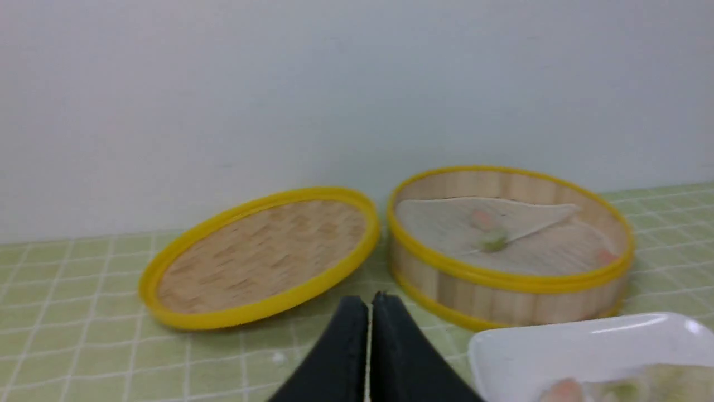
> how far away is the plate located at 558,346 from the camera in this shot
Report lengths in cm. Leave out the unit.
45.3
> Find the distance between the surface at 221,272 and the camera. Report lengths in cm. Leave out the unit.
55.0
> distance from camera to the surface at 500,130 in cm? Leave out the unit.
68.0
> In terms of distance from the camera, by what margin does the surface at 331,247 exceed the surface at 300,355 in cm? Leave out the unit.
7.2
